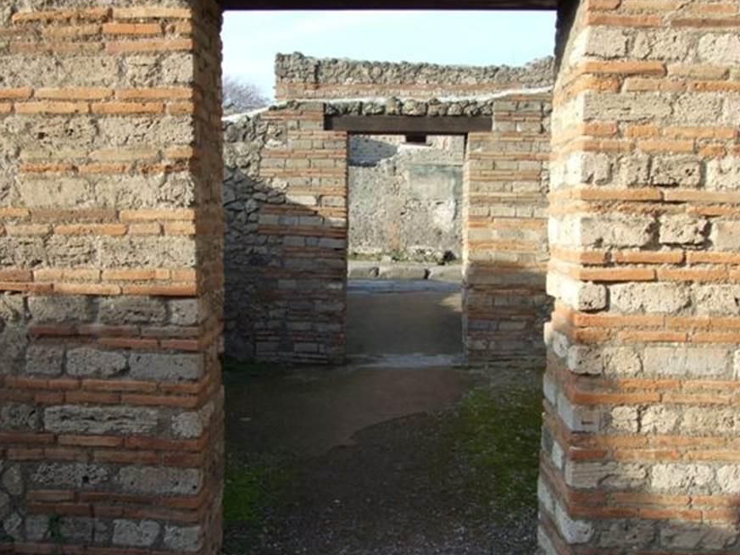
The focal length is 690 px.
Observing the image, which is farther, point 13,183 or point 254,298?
point 254,298

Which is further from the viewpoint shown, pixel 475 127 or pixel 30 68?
pixel 475 127

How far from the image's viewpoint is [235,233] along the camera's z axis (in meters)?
8.46

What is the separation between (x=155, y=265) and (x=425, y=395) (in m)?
4.54

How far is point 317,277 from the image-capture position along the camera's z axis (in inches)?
330

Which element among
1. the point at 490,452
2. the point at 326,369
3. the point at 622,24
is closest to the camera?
the point at 622,24

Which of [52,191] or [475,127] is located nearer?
[52,191]

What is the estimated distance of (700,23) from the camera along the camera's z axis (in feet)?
10.3

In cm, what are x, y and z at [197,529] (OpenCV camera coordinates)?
(-84, 122, 330)

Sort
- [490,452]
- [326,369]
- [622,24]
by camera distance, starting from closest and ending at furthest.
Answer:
1. [622,24]
2. [490,452]
3. [326,369]

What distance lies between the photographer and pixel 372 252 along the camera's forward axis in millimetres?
18268

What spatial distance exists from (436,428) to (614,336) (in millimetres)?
3313

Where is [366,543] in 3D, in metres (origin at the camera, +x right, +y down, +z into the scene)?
(-0.02, 1.64, 4.21)

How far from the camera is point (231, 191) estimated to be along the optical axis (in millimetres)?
8432

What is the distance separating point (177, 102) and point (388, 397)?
465 cm

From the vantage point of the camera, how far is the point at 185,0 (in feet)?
10.4

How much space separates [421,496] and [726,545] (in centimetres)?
209

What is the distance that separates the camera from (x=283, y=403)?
23.0 feet

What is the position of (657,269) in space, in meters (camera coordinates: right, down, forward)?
(1.32, -0.04, 3.19)

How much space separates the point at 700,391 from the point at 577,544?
36.4 inches

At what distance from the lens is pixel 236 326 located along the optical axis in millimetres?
8521

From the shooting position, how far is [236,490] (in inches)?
194

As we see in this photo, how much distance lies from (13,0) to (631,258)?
310 centimetres
